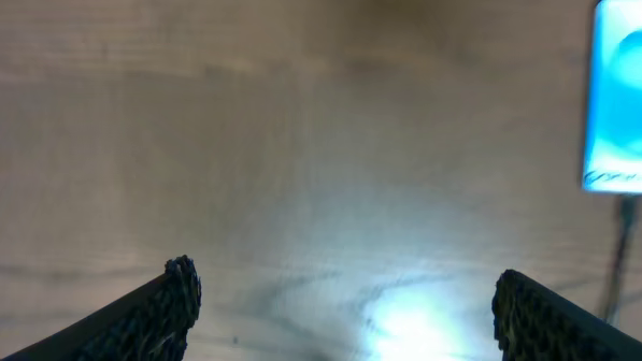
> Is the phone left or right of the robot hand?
For alignment with the phone, the direction of travel is right.
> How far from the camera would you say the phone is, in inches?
The phone sits 10.8 in from the camera.
